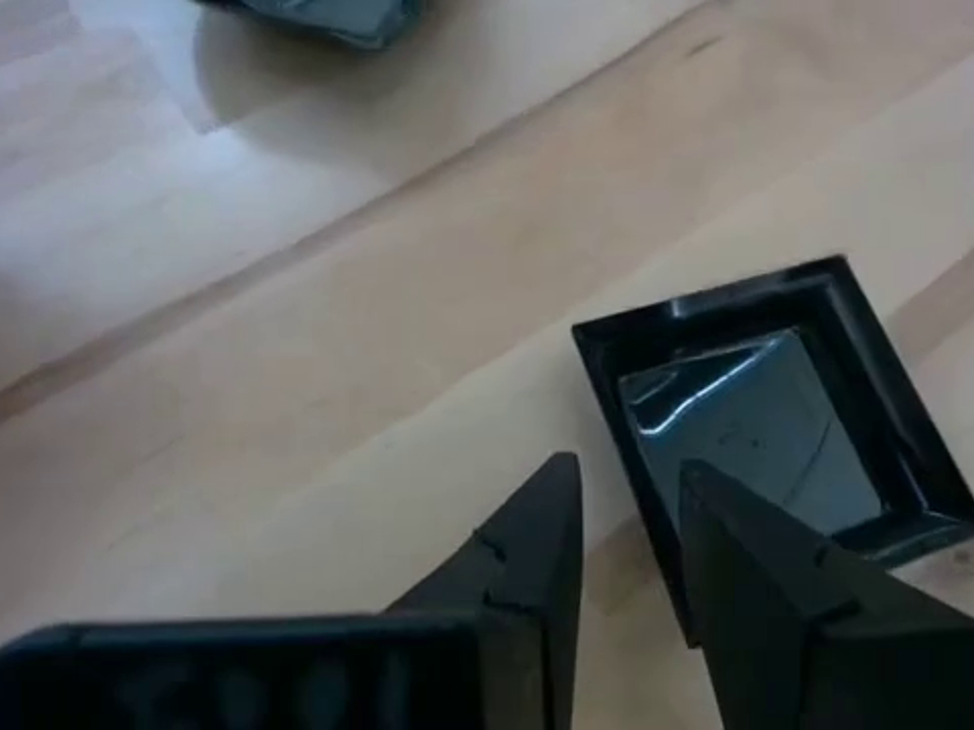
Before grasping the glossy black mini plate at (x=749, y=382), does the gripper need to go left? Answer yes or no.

No.

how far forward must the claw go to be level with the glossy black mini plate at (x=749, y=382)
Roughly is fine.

3 centimetres.

